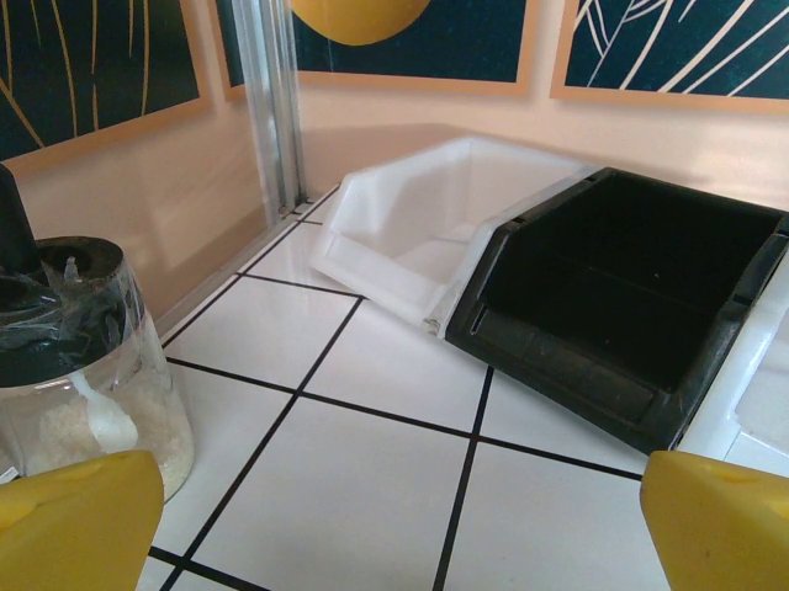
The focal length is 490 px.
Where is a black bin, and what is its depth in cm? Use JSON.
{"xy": [609, 296], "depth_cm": 34.7}
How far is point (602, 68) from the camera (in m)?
0.407
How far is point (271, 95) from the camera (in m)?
0.480
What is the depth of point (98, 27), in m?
0.314
